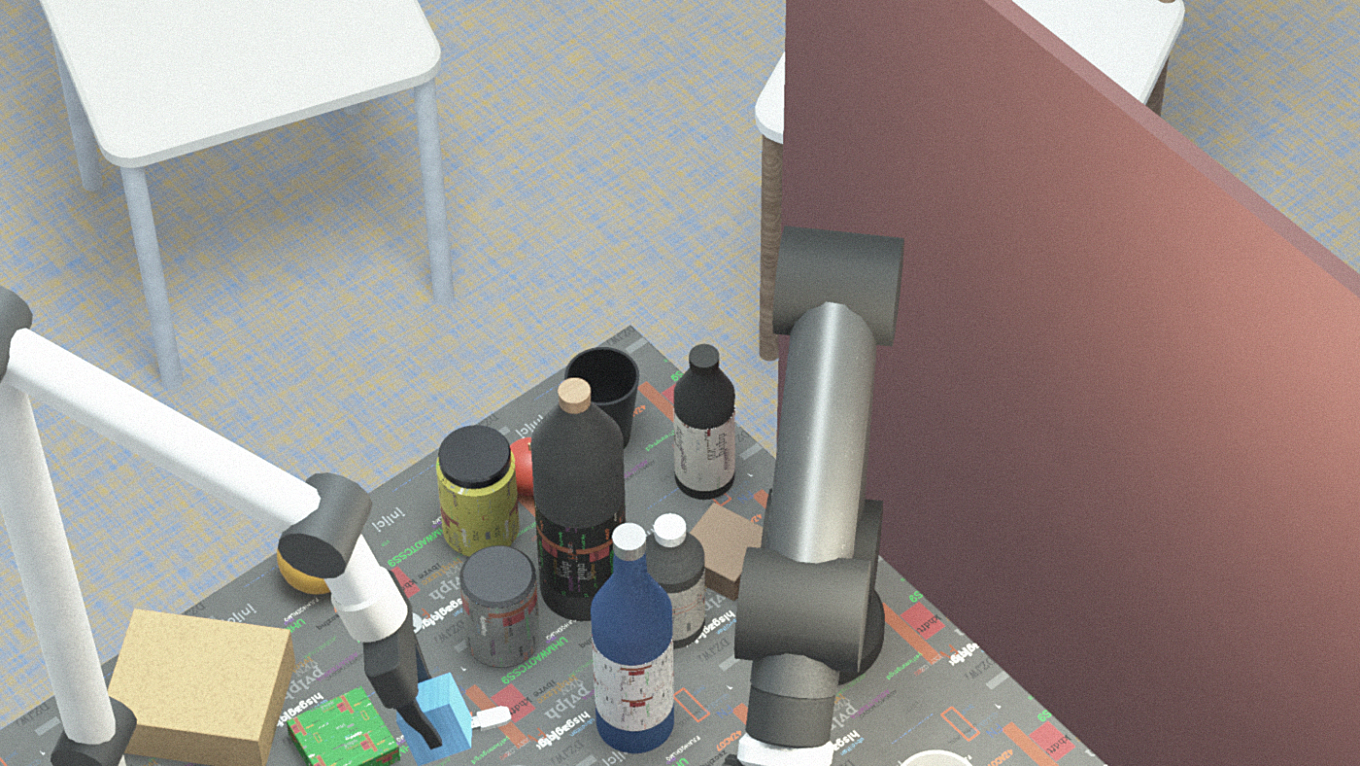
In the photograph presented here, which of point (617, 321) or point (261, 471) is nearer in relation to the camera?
point (261, 471)

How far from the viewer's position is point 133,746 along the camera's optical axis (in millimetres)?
3397

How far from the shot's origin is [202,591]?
4.450 metres

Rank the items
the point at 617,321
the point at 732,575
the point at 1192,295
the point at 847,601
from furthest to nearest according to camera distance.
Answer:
1. the point at 617,321
2. the point at 732,575
3. the point at 1192,295
4. the point at 847,601

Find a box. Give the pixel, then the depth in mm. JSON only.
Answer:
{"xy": [203, 687], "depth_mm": 3390}

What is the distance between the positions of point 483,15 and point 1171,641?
183.1 centimetres

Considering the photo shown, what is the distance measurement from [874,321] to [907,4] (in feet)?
1.295

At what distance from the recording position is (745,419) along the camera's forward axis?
461.6 cm

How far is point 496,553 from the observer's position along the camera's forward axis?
3.421 meters

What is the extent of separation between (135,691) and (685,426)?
59.8 centimetres

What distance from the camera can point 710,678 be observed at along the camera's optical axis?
11.349 feet

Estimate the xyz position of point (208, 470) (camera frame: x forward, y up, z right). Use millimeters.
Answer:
(2795, -69, -373)

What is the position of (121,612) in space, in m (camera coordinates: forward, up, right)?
(4.431, -0.288, -0.700)

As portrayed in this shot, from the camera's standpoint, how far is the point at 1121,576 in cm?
365.0

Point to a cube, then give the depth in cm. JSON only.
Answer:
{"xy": [443, 718], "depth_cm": 296.3}

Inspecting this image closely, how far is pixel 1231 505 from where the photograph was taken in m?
3.402

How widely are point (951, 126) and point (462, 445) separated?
57.3cm

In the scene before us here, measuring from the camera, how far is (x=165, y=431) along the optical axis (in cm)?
278.1

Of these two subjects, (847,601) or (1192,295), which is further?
(1192,295)
